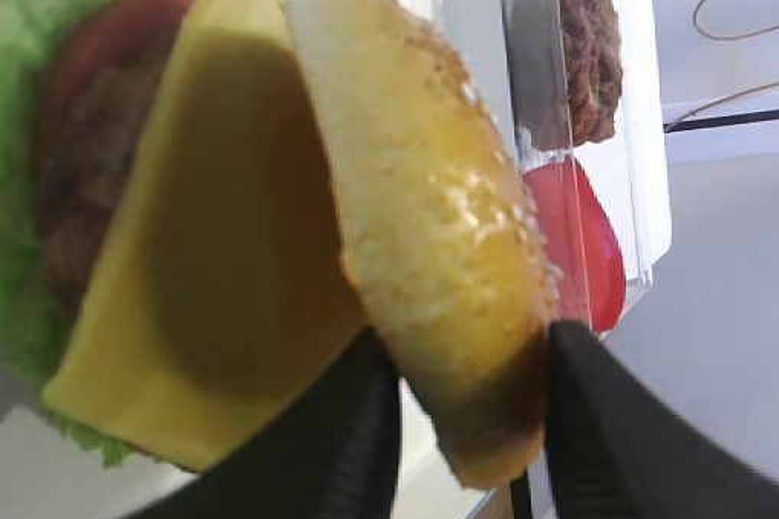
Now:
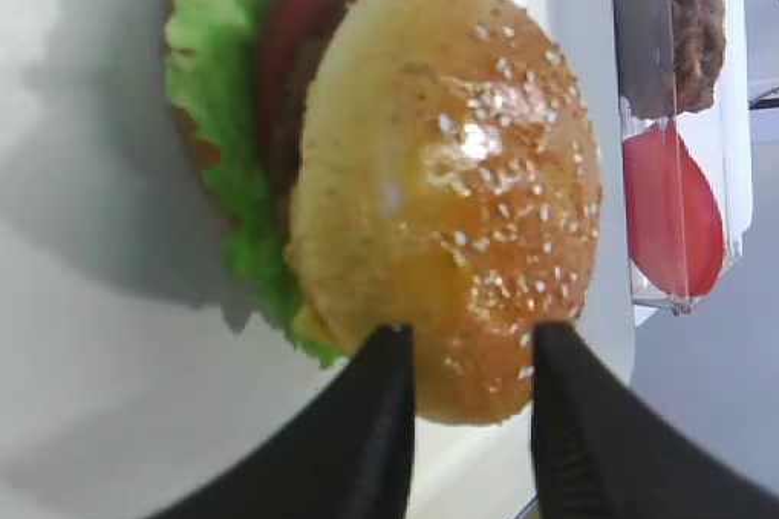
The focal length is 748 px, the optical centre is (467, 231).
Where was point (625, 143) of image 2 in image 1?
[525, 176]
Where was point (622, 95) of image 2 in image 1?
[519, 126]
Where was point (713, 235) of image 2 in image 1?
[614, 269]
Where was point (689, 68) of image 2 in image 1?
[583, 99]
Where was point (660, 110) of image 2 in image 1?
[557, 143]
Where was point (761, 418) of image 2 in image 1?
hidden
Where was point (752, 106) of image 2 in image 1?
[669, 129]
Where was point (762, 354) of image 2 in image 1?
[694, 370]
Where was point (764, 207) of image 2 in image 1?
[689, 225]
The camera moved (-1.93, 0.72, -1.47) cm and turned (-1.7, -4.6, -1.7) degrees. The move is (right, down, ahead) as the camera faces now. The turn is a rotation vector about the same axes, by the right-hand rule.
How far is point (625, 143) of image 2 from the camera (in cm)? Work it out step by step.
Match in image 1: (525, 176)
Lens distortion: small
Corrected for the turn = (525, 176) rotated by (1.7, 4.6, 1.7) degrees = (588, 156)
Disparity in x = 588 - 625 = -37 px
Pixels from centre = 588 - 467 = 121 px
Depth = (focal length × move right - pixels from centre × move ahead) / disparity = (748 × (-1.93) - 121 × (-1.47)) / (-37) = (-1443.64 - (-177.87)) / (-37) = -1265.77 / (-37) = 34.2 cm
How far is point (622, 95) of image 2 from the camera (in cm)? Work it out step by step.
Match in image 1: (519, 126)
Lens distortion: small
Corrected for the turn = (519, 126) rotated by (1.7, 4.6, 1.7) degrees = (584, 105)
Disparity in x = 584 - 622 = -38 px
Pixels from centre = 584 - 467 = 117 px
Depth = (focal length × move right - pixels from centre × move ahead) / disparity = (748 × (-1.93) - 117 × (-1.47)) / (-38) = (-1443.64 - (-171.99)) / (-38) = -1271.65 / (-38) = 33.5 cm
